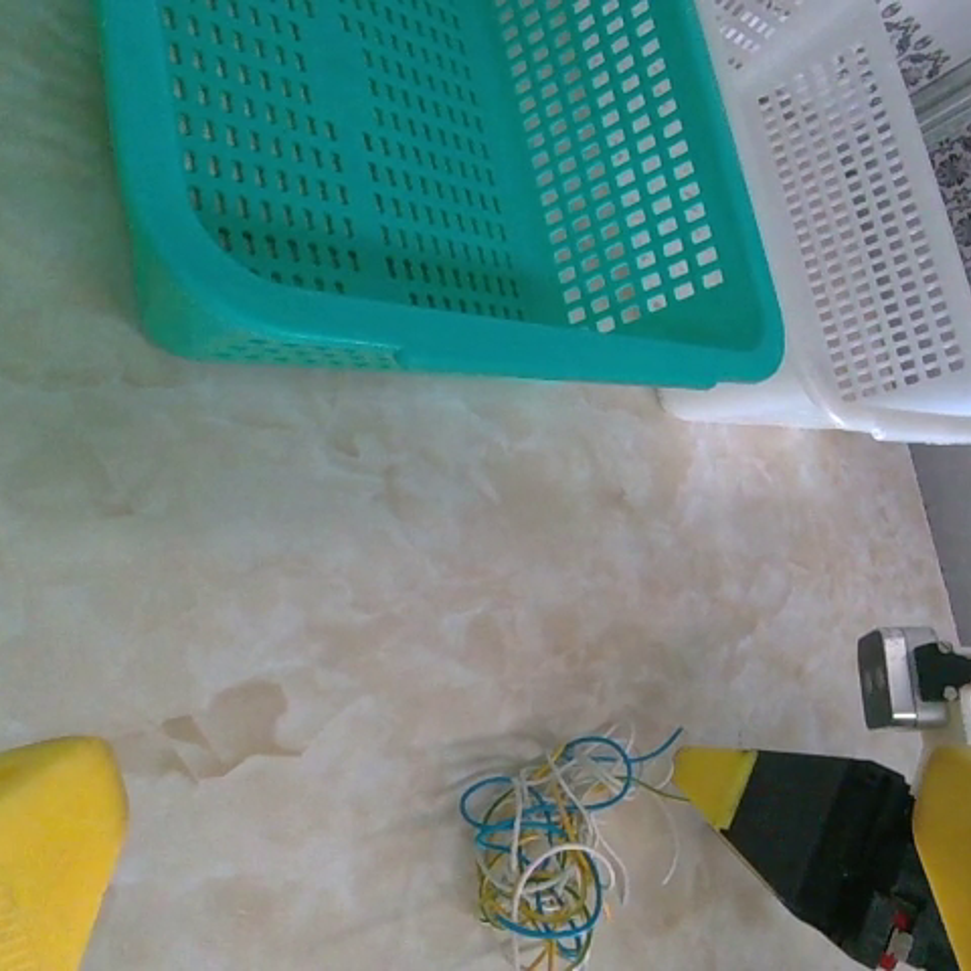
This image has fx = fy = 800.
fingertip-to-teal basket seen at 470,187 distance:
34 cm.
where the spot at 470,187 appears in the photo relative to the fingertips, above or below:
Above.
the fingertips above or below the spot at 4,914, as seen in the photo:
Above.
